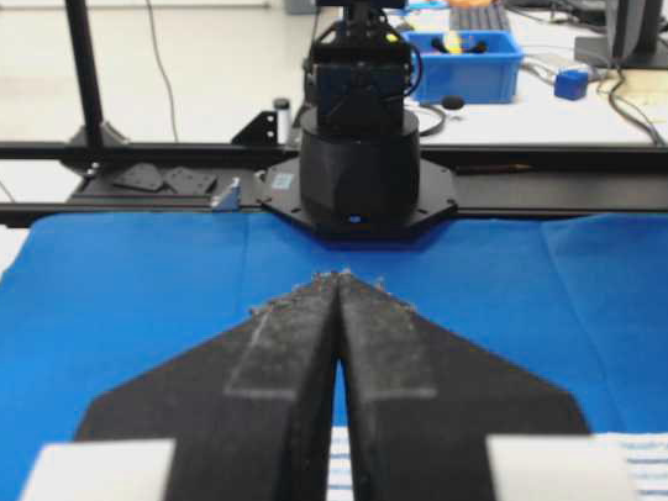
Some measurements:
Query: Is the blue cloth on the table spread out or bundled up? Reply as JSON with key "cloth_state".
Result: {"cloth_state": "spread out"}
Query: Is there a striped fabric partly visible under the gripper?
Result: Yes, a striped fabric shows at the bottom of the view.
Query: Assess if the surface at column 338, row 236 is at a larger distance from the camera than the surface at column 4, row 483.
Result: Yes
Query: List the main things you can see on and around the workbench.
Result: robot arm base, blue cloth, striped cloth, black rails, blue bin, cables
Query: Does the camera see the surface at column 74, row 469 from a shorter distance than the black rail at column 573, row 191?
Result: Yes
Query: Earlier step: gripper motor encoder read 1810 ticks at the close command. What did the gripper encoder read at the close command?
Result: 1810 ticks
